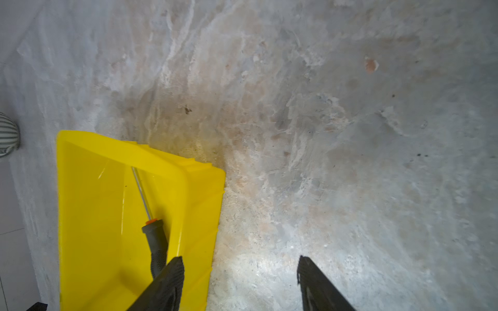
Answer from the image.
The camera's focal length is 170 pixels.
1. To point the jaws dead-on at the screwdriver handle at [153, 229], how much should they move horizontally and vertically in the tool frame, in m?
left 0.113 m, then down 0.087 m
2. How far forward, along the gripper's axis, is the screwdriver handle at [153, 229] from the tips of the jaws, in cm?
10.4 cm
